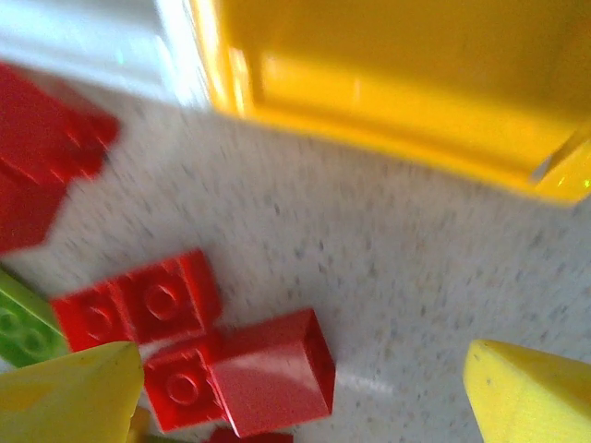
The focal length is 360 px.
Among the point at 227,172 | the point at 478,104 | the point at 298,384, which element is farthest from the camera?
the point at 227,172

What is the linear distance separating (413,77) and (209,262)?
0.111 m

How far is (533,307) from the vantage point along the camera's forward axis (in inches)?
5.65

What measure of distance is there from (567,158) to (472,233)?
0.168ft

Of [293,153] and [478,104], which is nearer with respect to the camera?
[478,104]

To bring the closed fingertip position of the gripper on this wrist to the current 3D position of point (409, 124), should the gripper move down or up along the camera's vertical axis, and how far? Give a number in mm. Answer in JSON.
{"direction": "up", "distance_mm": 64}

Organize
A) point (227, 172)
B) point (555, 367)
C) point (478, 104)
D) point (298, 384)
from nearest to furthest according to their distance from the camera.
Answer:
point (555, 367)
point (478, 104)
point (298, 384)
point (227, 172)

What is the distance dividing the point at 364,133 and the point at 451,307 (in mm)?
84

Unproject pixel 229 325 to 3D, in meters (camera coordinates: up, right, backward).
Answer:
(-0.046, -0.031, -0.165)

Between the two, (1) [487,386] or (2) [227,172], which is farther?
(2) [227,172]

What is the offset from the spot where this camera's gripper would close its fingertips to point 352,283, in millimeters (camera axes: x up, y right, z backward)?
(10, 22, -61)

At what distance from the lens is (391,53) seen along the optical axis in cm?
13.5

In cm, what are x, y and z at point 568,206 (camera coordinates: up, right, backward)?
(0.7, 10.4, -13.6)

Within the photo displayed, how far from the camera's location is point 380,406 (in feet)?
0.522

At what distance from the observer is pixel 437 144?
0.109m

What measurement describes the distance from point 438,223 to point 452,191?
0.014 metres

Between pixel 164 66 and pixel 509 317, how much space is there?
0.523 ft

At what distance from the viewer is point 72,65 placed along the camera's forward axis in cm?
12.5

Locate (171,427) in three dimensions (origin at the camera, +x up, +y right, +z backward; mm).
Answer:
(-85, -53, -151)

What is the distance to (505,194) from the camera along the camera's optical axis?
13.9cm

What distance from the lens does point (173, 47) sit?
0.365 ft

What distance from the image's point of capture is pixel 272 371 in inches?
5.16

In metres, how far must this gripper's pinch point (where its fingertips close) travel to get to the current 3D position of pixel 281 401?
0.050

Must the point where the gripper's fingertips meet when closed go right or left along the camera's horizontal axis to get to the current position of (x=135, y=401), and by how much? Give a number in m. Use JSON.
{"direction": "left", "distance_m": 0.042}

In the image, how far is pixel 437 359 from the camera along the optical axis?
15.2 centimetres

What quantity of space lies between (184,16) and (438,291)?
0.132 metres
